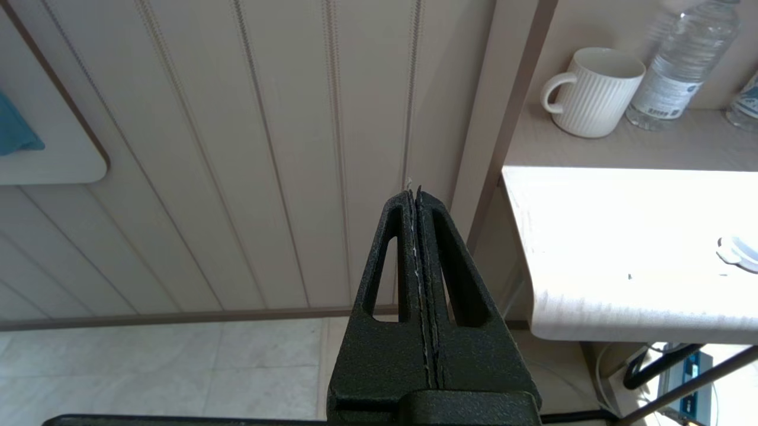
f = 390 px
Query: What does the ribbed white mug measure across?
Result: About 4.0 inches, judging by the image.
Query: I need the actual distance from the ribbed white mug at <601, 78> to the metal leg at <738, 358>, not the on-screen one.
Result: roughly 23.5 inches
